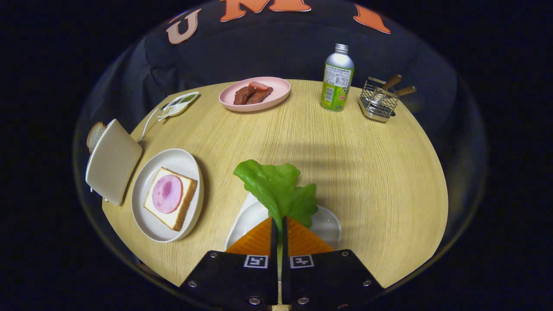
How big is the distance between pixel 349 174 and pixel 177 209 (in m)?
0.293

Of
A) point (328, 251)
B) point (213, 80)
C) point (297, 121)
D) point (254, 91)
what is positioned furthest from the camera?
point (213, 80)

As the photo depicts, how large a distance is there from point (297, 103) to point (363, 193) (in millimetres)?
281

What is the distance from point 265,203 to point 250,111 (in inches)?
10.18

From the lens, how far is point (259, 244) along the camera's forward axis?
8.9cm

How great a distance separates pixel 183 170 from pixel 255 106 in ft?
0.721

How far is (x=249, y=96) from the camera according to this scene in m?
0.333

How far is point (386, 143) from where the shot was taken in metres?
0.241

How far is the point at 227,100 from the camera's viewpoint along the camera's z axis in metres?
0.361

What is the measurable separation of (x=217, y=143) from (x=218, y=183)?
0.104 meters

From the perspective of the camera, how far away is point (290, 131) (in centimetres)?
27.7

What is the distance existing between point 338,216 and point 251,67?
0.689 meters

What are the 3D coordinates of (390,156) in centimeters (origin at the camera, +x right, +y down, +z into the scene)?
(22.4, -1.2, 22.4)

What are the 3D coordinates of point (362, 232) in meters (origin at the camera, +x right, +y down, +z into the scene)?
(0.122, 0.121, 0.158)

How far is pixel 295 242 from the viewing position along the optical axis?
9.3cm

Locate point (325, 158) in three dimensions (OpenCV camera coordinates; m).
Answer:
(0.077, -0.005, 0.233)

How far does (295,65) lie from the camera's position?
44.6cm

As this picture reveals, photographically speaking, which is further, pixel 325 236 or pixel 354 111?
pixel 354 111

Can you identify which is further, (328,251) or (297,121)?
(297,121)

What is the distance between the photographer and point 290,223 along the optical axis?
0.413 feet

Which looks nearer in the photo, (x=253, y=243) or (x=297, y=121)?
(x=253, y=243)

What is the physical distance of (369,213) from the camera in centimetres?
17.2

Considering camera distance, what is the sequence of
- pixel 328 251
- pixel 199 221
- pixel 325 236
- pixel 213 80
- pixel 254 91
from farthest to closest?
1. pixel 213 80
2. pixel 254 91
3. pixel 199 221
4. pixel 325 236
5. pixel 328 251
